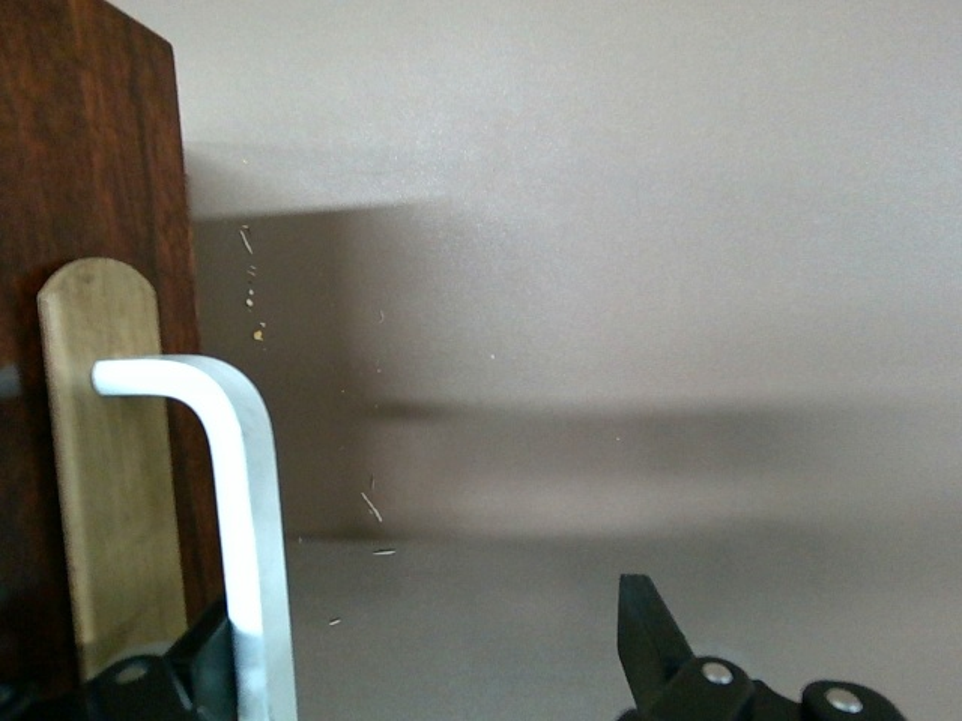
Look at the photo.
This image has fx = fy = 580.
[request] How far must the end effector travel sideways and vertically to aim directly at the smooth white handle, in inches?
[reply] Lining the jaws up with the smooth white handle requires a translation of 1.8 in left and 2.4 in up.
